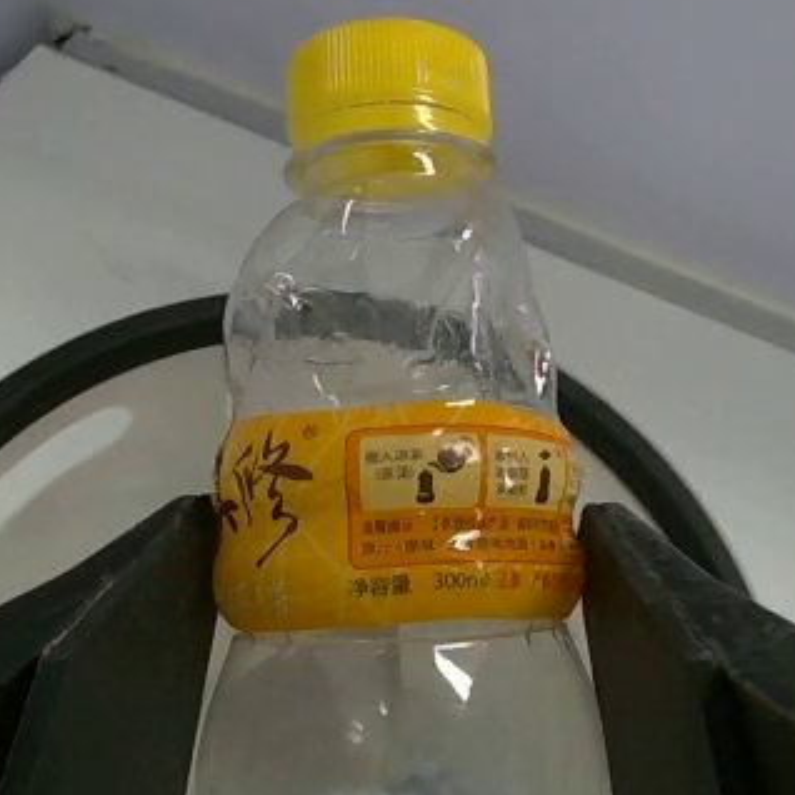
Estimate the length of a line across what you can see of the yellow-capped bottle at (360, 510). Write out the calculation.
Physical size ≈ 4.8 cm
Opposite edges: (221, 510), (573, 510)
Apparent size = 573 - 221 = 352 px
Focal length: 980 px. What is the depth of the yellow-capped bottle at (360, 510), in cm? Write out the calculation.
Depth = focal length * physical size / apparent size = 980 * 4.8 / 352 = 13.4 cm
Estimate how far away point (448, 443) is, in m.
0.13
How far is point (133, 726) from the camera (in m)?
0.10
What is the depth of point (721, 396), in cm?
56.0
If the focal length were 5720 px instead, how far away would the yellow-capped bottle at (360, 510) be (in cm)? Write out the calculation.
Depth = focal length * physical size / apparent size = 5720 * 4.8 / 352 = 78.0 cm
